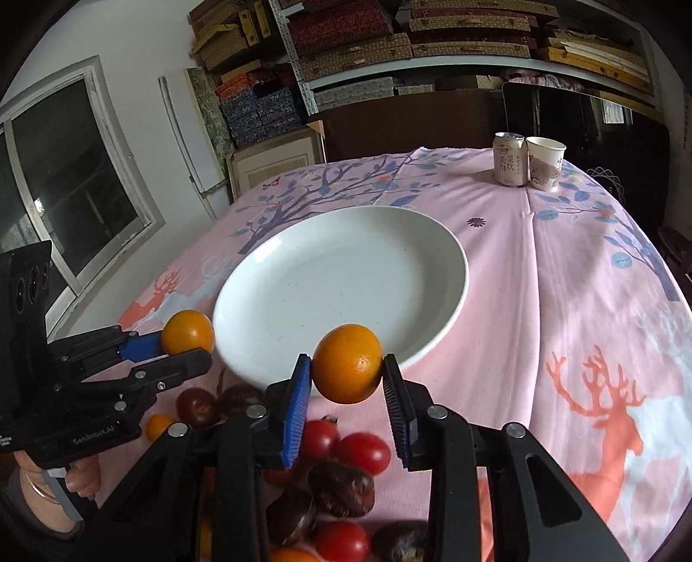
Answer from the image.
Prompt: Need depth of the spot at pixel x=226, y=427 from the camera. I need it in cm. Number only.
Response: 6.8

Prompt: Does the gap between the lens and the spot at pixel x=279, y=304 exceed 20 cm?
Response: yes

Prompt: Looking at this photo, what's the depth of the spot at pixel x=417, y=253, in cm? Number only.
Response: 27.9

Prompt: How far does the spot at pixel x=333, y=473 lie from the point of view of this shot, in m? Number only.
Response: 0.122

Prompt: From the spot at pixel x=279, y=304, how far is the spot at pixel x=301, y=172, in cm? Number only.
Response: 52.1

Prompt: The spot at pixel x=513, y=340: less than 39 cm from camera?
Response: yes

